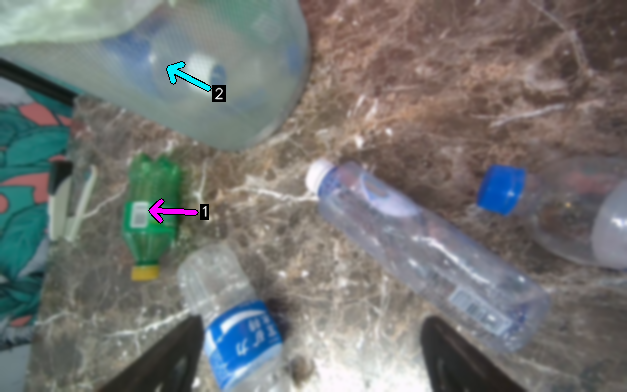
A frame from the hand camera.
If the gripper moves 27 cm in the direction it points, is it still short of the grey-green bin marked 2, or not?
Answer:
no
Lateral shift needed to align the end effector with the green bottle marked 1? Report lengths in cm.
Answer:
left: 20.7 cm
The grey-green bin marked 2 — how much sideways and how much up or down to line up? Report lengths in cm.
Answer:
left: 10.6 cm, up: 9.9 cm
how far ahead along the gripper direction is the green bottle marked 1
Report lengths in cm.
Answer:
about 19.5 cm
